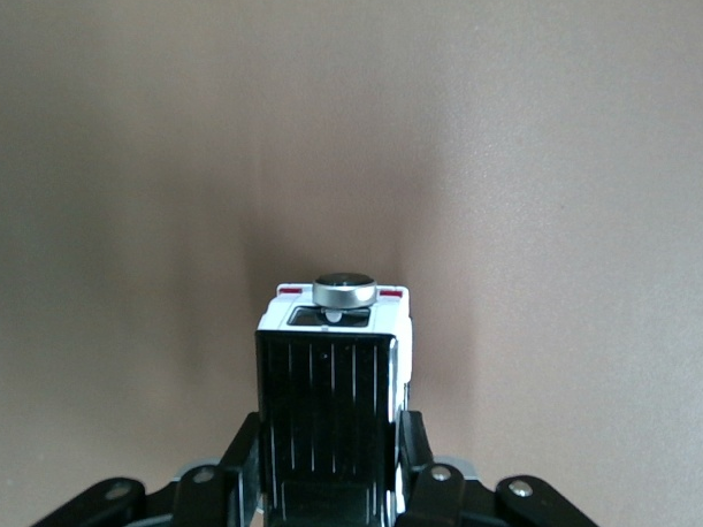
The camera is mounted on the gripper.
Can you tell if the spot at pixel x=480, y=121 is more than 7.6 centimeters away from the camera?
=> Yes
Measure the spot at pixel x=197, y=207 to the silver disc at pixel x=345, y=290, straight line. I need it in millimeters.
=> 77 millimeters
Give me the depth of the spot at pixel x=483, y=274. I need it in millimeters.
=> 170 millimeters
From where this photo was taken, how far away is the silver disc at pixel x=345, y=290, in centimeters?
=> 14.1 centimeters
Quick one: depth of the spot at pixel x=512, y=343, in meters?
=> 0.174 meters
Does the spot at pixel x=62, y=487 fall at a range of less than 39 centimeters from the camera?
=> Yes
